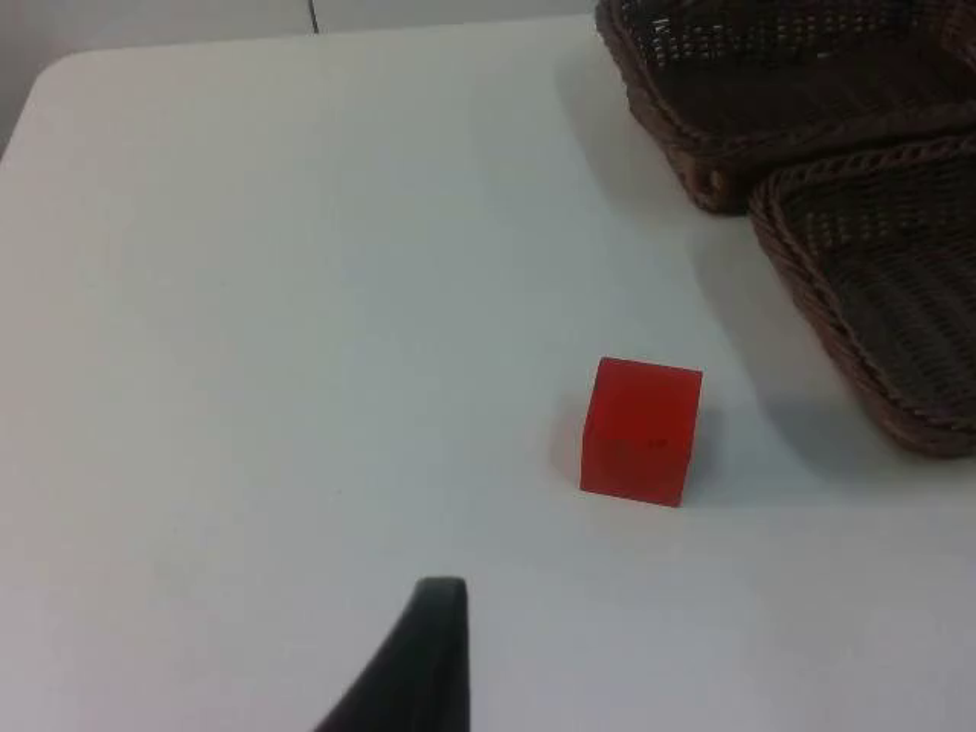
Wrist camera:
width (the red cube located at (641,429)) (mm): 49
the red cube located at (641,429) distance from lens (mm): 424
